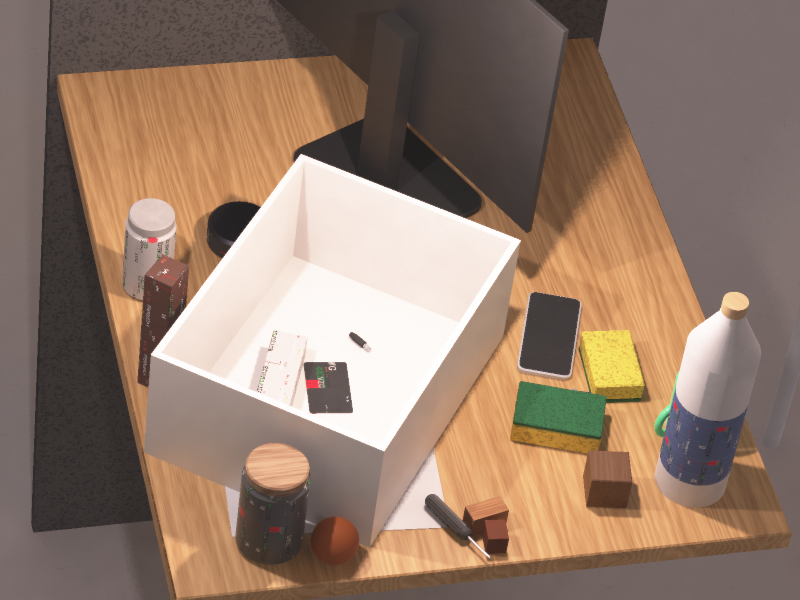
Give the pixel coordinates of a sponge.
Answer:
(611, 365)

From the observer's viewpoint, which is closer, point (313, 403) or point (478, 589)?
point (313, 403)

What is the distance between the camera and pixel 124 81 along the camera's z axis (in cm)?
428.5

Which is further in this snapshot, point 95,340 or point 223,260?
point 95,340

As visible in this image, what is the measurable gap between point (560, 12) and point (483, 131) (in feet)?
1.637

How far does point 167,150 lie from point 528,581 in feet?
3.702

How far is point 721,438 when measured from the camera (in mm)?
3766

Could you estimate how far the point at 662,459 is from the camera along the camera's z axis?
383.8cm

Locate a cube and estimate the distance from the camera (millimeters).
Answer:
(607, 479), 3801 millimeters

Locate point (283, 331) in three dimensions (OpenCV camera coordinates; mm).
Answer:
(-146, 39, 3982)

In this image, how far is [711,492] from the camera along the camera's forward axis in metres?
3.838

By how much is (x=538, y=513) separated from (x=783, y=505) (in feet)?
4.623

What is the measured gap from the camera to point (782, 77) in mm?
5904

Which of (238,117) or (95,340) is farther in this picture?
(95,340)

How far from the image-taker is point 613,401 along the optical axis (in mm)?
3957

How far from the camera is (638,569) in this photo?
5.021 metres

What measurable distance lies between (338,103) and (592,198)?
0.371 m

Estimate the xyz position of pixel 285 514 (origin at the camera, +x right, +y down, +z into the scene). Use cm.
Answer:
(-13.1, 24.6, 364.9)

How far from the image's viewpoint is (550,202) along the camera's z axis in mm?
4205
